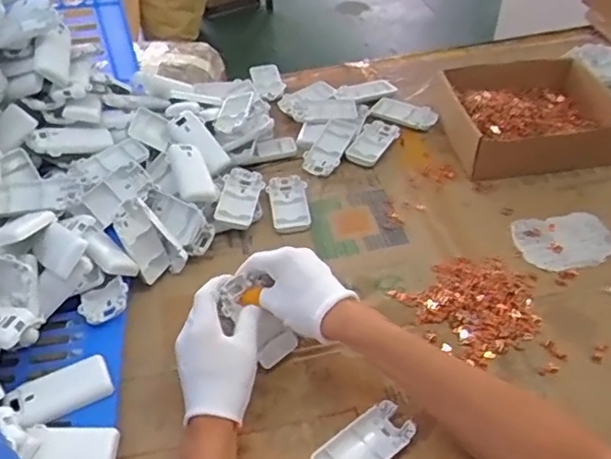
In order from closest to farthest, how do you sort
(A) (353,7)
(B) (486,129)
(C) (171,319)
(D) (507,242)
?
1. (C) (171,319)
2. (D) (507,242)
3. (B) (486,129)
4. (A) (353,7)

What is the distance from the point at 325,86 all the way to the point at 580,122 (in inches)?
14.34

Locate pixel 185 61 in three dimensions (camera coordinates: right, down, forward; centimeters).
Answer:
(-27.4, -38.3, 134.8)

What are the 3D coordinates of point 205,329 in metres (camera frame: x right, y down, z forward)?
(-0.091, 0.092, 0.540)

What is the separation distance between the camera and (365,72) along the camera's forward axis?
3.088 ft

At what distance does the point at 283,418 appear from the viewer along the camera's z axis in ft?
1.83

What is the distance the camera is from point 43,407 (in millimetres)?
522

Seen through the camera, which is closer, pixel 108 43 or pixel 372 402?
pixel 372 402

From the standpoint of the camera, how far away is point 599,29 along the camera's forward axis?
100.8cm

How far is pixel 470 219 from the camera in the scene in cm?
71.9

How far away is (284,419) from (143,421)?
5.23 inches

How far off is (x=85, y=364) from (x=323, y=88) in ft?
1.78

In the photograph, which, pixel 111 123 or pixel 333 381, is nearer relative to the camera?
pixel 333 381

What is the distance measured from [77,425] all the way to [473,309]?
1.313ft

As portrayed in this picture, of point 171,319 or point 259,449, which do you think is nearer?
point 259,449

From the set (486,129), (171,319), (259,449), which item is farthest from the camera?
(486,129)

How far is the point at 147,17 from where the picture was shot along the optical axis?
6.881 feet

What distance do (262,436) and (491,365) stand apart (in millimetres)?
233

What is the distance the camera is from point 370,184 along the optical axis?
76.2 cm

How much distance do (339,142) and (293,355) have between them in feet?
1.06

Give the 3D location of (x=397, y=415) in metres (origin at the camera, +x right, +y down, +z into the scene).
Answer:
(0.086, 0.174, 0.555)

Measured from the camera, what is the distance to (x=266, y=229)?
0.71 meters

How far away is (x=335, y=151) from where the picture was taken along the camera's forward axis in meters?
0.79
